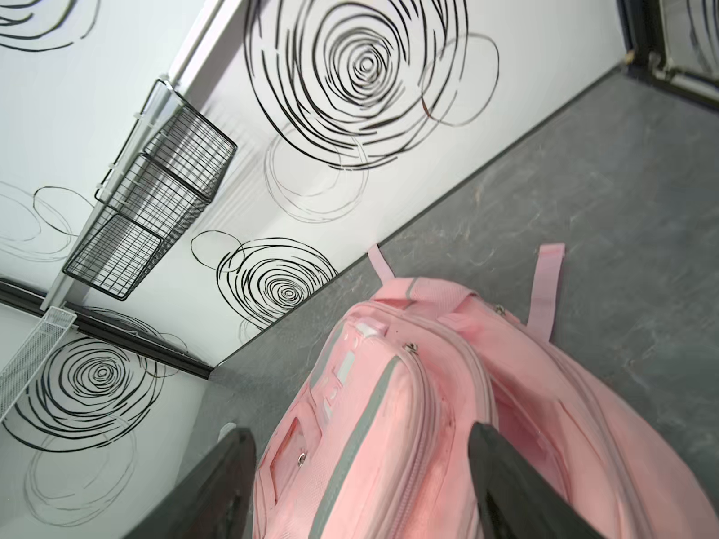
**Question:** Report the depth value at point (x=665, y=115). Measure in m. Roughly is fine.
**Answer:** approx. 0.34 metres

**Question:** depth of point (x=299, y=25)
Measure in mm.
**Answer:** approx. 418 millimetres

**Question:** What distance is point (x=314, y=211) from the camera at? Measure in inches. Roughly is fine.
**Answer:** approx. 24 inches

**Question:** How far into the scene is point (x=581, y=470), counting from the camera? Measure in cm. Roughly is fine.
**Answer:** approx. 17 centimetres

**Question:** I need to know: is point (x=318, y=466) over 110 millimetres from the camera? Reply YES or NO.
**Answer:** YES

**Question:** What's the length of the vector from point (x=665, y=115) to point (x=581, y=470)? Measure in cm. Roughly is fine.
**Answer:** approx. 39 centimetres

